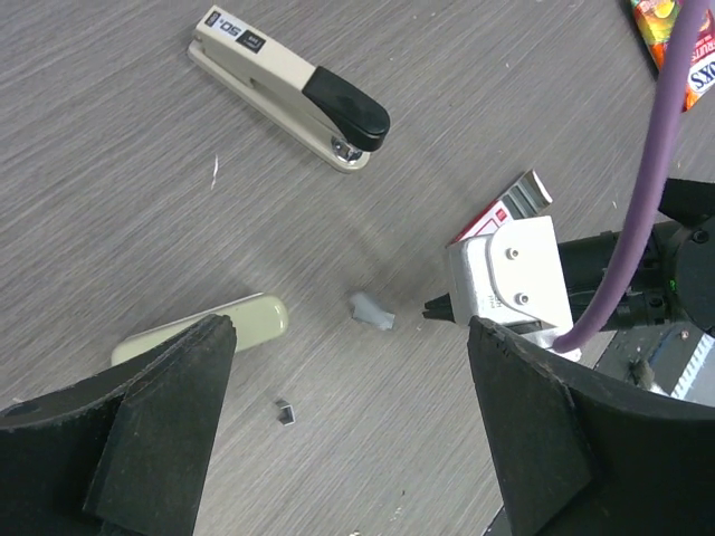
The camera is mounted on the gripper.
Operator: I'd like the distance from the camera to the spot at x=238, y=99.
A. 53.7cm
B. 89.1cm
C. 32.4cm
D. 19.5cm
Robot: C
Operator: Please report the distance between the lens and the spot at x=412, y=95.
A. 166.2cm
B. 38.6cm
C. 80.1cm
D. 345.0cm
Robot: B
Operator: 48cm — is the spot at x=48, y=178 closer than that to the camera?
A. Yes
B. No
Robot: A
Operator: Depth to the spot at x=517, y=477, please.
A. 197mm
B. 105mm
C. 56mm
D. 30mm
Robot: B
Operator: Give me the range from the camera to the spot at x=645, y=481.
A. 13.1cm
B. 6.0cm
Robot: B
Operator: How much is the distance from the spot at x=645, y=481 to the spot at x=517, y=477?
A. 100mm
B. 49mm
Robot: B
